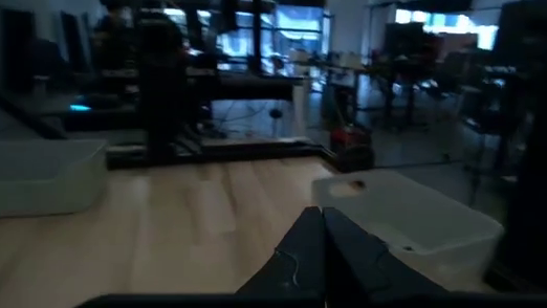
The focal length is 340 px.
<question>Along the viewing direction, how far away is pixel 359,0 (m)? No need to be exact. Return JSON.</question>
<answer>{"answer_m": 4.18}</answer>
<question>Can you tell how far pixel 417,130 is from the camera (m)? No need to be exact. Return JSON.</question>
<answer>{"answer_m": 4.09}</answer>
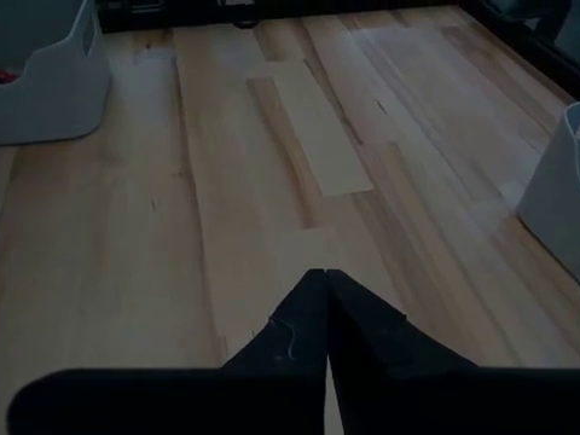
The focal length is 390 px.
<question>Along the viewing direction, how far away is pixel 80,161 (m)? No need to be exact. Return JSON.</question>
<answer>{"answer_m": 0.31}</answer>
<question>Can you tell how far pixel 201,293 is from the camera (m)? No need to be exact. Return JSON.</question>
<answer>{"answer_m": 0.24}</answer>
